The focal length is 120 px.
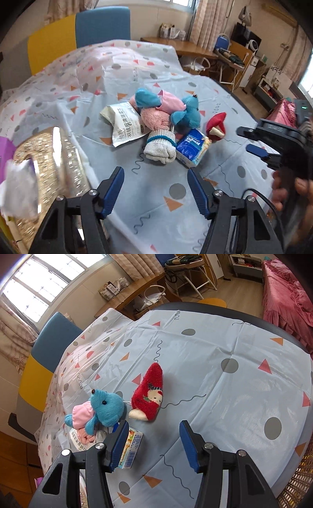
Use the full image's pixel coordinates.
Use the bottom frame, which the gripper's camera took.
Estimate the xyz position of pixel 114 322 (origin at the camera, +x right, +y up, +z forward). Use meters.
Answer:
(-0.201, 0.351, 0.527)

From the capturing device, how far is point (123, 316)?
0.53m

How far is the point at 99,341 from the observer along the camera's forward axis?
45.3 centimetres

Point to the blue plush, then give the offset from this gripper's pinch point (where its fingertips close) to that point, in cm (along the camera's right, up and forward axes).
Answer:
(103, 408), offset (-9.0, 0.5, 7.0)

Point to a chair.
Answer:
(187, 277)

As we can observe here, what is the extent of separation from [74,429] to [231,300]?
1598 mm

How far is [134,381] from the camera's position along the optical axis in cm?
26.2

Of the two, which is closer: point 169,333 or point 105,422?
point 105,422

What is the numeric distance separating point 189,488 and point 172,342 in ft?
0.90

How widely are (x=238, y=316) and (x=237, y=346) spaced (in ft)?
0.32

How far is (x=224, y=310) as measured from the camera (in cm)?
20.9

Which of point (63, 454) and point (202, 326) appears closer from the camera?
point (63, 454)

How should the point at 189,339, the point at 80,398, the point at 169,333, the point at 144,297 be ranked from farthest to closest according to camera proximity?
the point at 144,297 → the point at 80,398 → the point at 169,333 → the point at 189,339

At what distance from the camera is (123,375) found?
0.29m

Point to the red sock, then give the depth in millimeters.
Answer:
(149,395), 197 millimeters

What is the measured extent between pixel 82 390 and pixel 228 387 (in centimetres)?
39.4

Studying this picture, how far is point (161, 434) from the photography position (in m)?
0.18

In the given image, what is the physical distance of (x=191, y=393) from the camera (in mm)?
185

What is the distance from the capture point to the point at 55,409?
59.7 centimetres

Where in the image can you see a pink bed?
(287, 289)

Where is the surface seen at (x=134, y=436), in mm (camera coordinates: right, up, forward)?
(-30, -75, 183)
